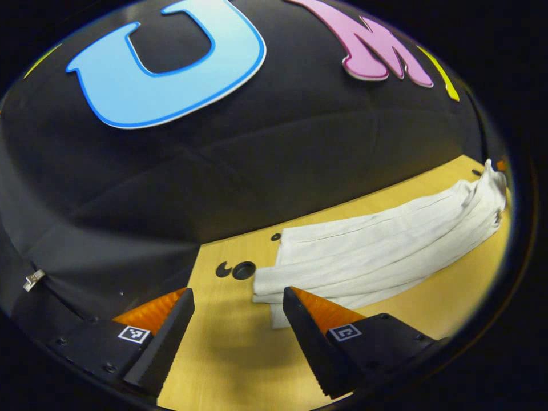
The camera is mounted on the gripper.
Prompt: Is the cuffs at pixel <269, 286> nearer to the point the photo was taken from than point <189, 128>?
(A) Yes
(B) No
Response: B

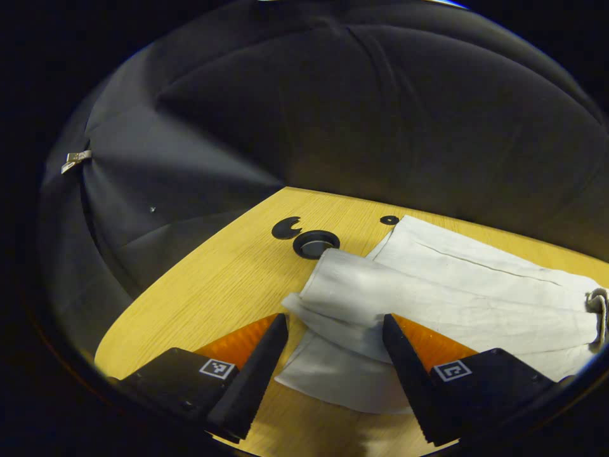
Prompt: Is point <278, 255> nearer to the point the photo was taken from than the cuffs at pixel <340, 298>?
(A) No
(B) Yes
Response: A

